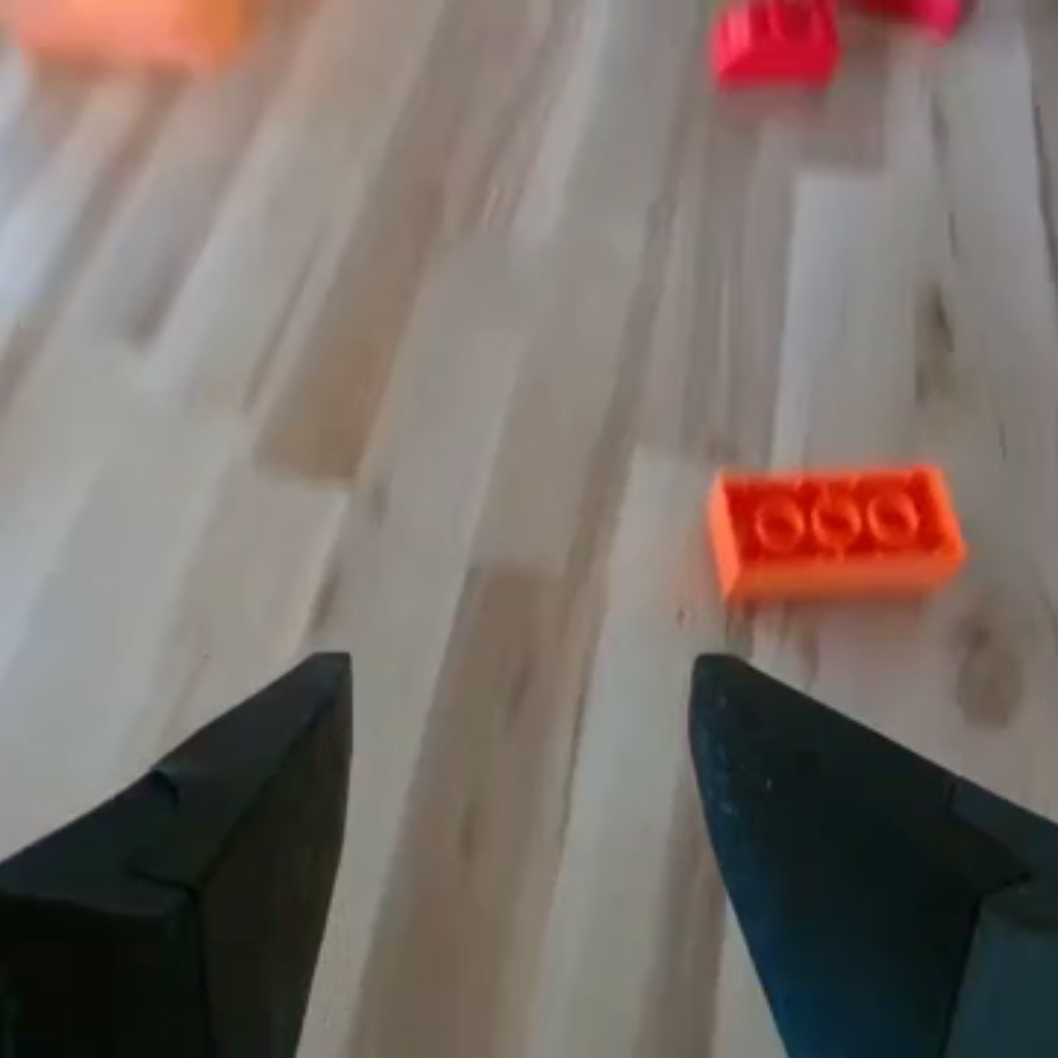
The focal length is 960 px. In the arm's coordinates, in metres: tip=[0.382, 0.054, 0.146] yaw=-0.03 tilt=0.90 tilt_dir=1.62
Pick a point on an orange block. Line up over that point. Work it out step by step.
Orange block: at (818, 533)
Where the gripper would land: (550, 932)
Gap right in the picture ≈ 0.081 m
Gap up in the picture ≈ 0.100 m
Picture right, in the arm's axes = (cos(yaw), sin(yaw)) = (cos(-0.03), sin(-0.03)) = (1.000, -0.030)
Picture up, in the arm's axes = (-sin(yaw), cos(yaw)) = (0.030, 1.000)
Move = gap right · picture right + gap up · picture up = 0.081 · (1.000, -0.030) + 0.100 · (0.030, 1.000) = (0.084, 0.098) m
Target = tip + move = (0.382, 0.054) + (0.084, 0.098) = (0.466, 0.152) m
Distance to move = √(0.084² + 0.098²) = 0.129 m
Lined up to begin with (within 0.02 m)? 0.129 ≥ 0.02, so no
